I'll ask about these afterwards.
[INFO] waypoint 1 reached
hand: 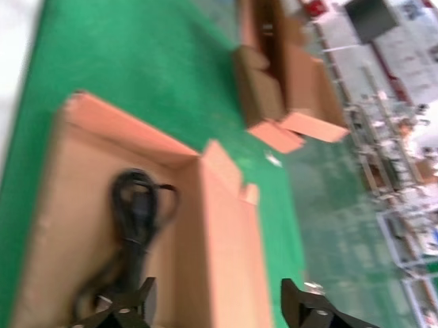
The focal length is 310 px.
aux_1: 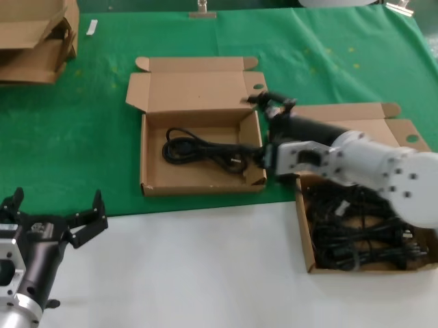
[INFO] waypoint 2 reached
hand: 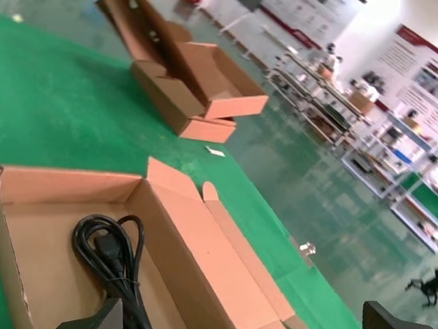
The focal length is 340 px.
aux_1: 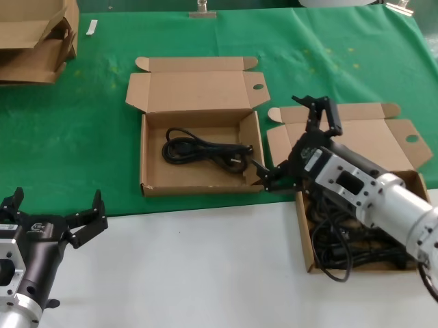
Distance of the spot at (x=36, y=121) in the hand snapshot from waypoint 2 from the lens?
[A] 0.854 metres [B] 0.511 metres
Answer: B
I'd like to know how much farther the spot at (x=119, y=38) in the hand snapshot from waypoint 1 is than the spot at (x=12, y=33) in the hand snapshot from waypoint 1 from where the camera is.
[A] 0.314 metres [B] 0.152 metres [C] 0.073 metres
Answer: B
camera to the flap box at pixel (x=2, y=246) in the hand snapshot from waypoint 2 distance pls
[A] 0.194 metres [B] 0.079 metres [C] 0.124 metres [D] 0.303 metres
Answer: D
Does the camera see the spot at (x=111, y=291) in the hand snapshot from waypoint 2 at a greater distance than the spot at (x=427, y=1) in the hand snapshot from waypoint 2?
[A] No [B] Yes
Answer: A
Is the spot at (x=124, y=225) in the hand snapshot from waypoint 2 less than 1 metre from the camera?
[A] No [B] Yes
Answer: B
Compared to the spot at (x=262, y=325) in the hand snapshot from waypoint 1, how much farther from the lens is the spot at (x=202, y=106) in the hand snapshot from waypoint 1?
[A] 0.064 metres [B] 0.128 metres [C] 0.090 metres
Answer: B
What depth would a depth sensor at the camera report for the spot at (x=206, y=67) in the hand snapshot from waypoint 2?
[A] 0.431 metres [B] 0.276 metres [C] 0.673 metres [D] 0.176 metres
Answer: C
